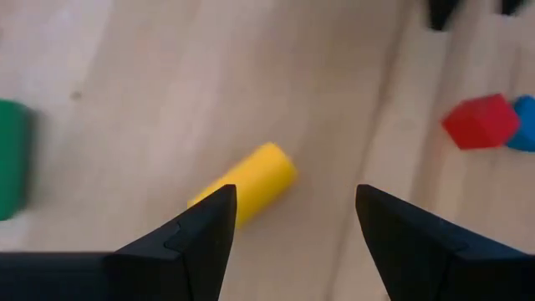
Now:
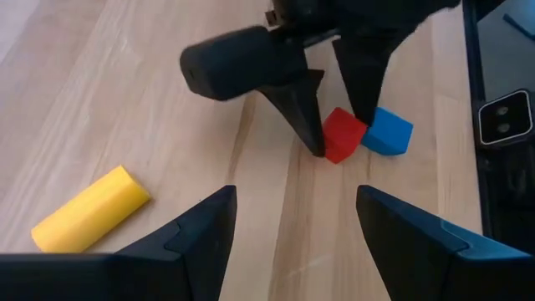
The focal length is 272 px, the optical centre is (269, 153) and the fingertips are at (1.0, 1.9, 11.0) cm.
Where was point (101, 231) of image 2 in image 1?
[259, 203]
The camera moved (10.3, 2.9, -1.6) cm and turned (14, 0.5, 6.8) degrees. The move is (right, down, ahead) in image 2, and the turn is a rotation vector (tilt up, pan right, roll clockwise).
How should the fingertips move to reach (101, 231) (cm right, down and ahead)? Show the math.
Same point in image 1: (259, 203)
Lens distortion: small
Without the rotation = (259, 203) rotated by (-14, -0.5, -6.8) degrees = (266, 277)
Shift in x = 266 - 101 = 165 px
Pixels from centre = 266 - 269 = -3 px
Depth = (focal length * move right - pixels from centre * move ahead) / shift = (272 * 10.3 - (-3) * (-1.6)) / 165 = (2801.6 - 4.8) / 165 = 2796.8 / 165 = 17.0 cm
Right of the camera = (x - centre x) * depth / focal length = (101 - 269) * 17.0 / 272 = -10.5 cm
Down from the camera = (y - centre y) * depth / focal length = (231 - 153) * 17.0 / 272 = 4.9 cm
From the fingertips = (right, down, depth) - fingertips = (-10.5, 4.9, 17.0) - (1.0, 1.9, 11.0) = (-11.5, 3.0, 6.0) cm
Between the fingers? no
